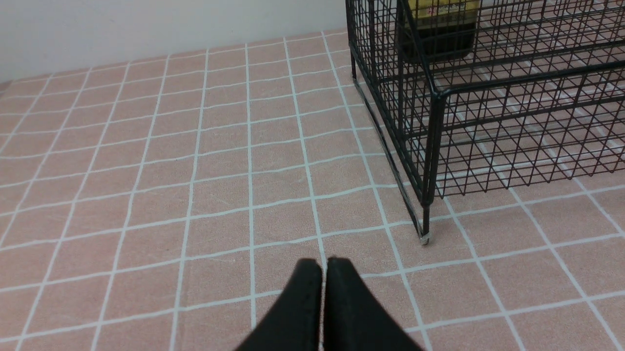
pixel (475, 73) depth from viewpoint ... 17in
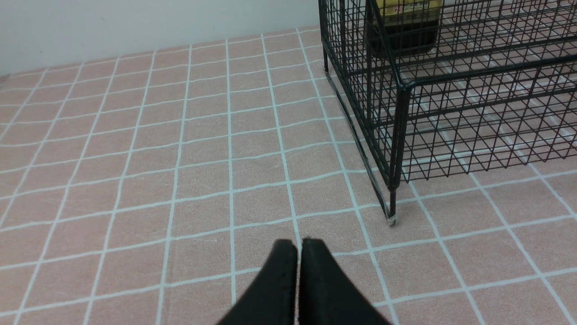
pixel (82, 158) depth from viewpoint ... 16in
